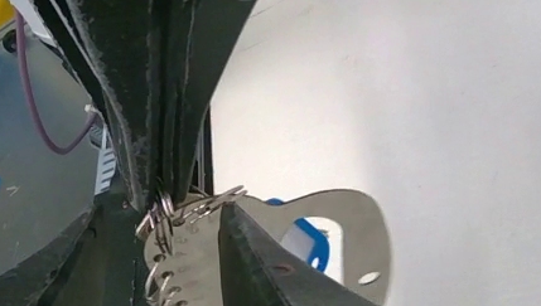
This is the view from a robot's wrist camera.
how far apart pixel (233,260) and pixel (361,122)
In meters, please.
0.342 meters

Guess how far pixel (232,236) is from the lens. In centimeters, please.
12.3 centimeters

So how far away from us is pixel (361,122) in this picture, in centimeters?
44.9 centimeters

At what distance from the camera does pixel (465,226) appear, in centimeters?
37.5 centimeters

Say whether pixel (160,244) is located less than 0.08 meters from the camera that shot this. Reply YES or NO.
NO

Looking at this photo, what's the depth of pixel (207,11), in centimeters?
11.3 centimeters

